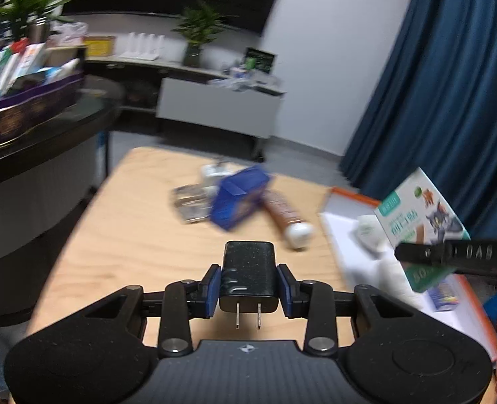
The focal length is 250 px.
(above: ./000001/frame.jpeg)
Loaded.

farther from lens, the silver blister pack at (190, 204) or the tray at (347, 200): the tray
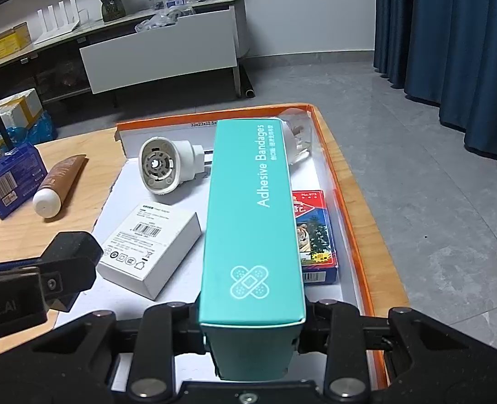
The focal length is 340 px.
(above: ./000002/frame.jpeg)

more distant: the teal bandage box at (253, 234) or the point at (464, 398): the teal bandage box at (253, 234)
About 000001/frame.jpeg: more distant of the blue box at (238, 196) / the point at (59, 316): the blue box at (238, 196)
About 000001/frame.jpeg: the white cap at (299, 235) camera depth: 29.7 cm
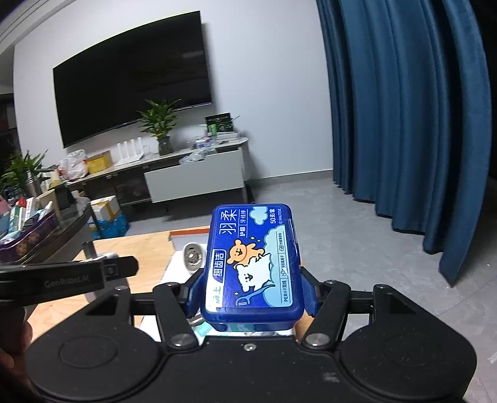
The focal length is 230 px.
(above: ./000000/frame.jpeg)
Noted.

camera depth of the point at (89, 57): 120.3 cm
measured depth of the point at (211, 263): 13.2 cm
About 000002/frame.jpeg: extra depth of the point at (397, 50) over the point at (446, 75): 25.4 cm
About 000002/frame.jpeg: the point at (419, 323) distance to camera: 7.9 cm
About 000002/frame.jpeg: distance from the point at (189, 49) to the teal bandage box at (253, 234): 127.9 cm
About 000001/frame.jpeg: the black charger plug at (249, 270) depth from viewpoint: 14.5 cm
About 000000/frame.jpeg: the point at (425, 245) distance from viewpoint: 88.8 cm
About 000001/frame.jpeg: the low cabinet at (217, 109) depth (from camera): 119.8 cm
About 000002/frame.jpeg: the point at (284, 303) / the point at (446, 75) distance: 138.1 cm
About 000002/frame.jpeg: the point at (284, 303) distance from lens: 8.4 cm
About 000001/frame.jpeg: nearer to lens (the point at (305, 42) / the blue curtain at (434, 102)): the blue curtain at (434, 102)
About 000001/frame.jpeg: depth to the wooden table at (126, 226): 25.8 cm
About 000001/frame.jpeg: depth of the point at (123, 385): 3.9 cm
